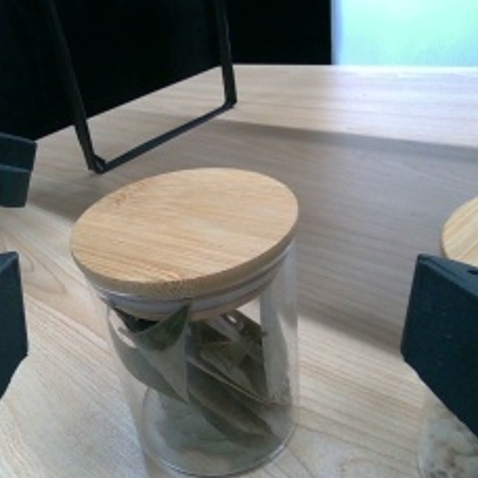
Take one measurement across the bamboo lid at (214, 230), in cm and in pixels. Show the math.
Actual size ≈ 6.3 cm
Edge pixels: (71, 246), (294, 222)
Size in the image = √((294 − 71)² + (246 − 222)²) = 224 px
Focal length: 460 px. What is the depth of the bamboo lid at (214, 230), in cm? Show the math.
Depth = focal length × actual size / size in the image = 460 × 6.3 / 224 = 12.9 cm
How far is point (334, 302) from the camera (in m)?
0.217
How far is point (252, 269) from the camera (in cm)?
11.3
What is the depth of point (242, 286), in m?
0.114
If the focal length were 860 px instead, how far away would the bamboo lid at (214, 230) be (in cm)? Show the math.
Depth = focal length × actual size / size in the image = 860 × 6.3 / 224 = 24.2 cm
